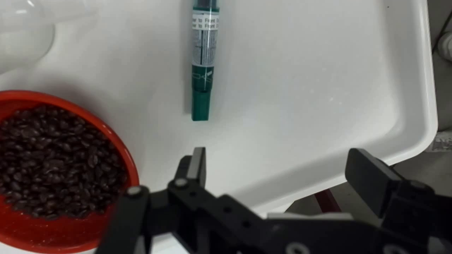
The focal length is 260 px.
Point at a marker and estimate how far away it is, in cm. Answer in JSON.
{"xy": [203, 75], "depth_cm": 22.8}
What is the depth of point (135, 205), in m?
0.10
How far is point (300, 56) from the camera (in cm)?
24.9
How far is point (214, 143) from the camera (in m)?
0.27
